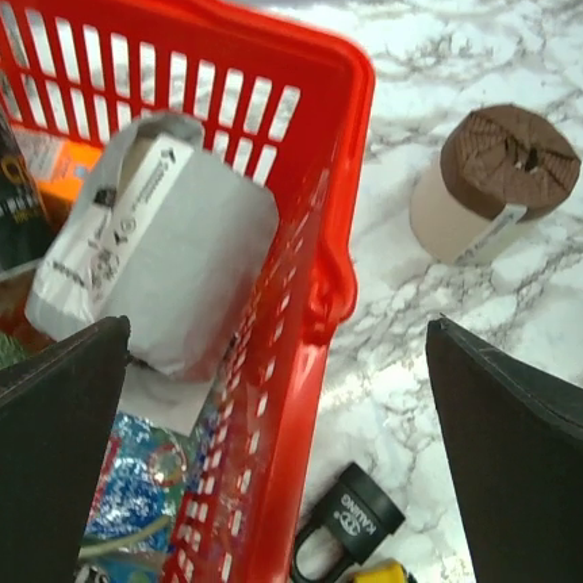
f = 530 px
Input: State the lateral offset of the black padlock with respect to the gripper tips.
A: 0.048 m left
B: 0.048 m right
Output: B: 0.048 m right
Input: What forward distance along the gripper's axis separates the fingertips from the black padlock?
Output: 0.026 m.
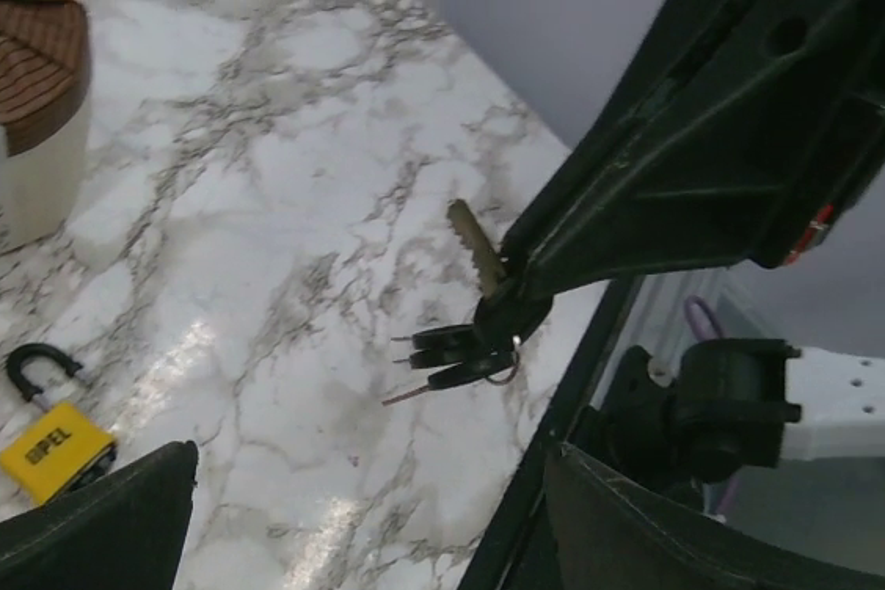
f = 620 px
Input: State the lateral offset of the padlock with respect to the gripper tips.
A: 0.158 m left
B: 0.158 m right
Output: A: 0.158 m left
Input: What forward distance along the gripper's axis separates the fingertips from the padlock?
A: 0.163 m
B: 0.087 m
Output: B: 0.087 m
